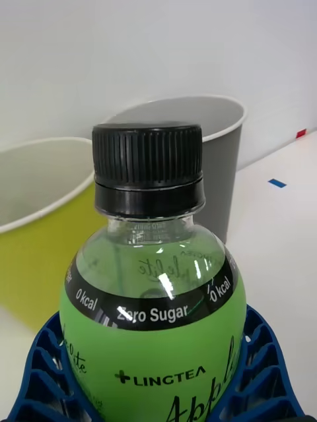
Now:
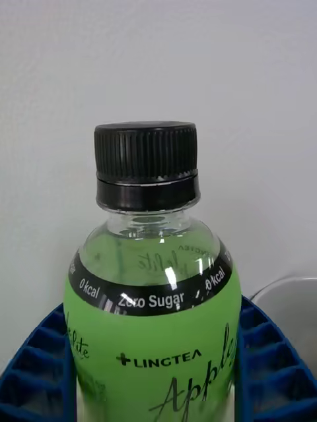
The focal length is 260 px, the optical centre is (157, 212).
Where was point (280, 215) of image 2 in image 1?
[118, 27]
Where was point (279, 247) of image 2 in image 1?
[129, 62]
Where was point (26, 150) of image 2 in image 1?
out of view
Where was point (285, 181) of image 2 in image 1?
out of view
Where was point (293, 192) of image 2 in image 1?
[125, 6]
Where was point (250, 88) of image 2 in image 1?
out of view
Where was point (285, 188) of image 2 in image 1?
[115, 0]
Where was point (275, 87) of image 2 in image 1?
out of view
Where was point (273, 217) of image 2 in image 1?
[111, 28]
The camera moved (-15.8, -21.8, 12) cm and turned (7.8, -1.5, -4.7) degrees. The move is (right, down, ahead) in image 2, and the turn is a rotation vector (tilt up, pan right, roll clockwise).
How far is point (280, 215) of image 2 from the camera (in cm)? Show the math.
In image 1: (118, 27)
Lens distortion: small
With the camera's turn undone = (118, 27) rotated by (-7.8, 1.5, 4.7) degrees = (140, 74)
Parallax in y = 74 − 215 = -141 px
Pixels from centre = 74 − 212 = -138 px
Depth = (focal length × move down − pixels from centre × move ahead) / parallax = (260 × (-21.8) − (-138) × 12) / (-141) = (-5668 − (-1656)) / (-141) = -4012 / (-141) = 28.5 cm
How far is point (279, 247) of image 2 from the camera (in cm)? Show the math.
In image 1: (129, 62)
Lens distortion: small
With the camera's turn undone = (129, 62) rotated by (-7.8, 1.5, 4.7) degrees = (148, 105)
Parallax in y = 105 − 247 = -142 px
Pixels from centre = 105 − 212 = -107 px
Depth = (focal length × move down − pixels from centre × move ahead) / parallax = (260 × (-21.8) − (-107) × 12) / (-142) = (-5668 − (-1284)) / (-142) = -4384 / (-142) = 30.9 cm
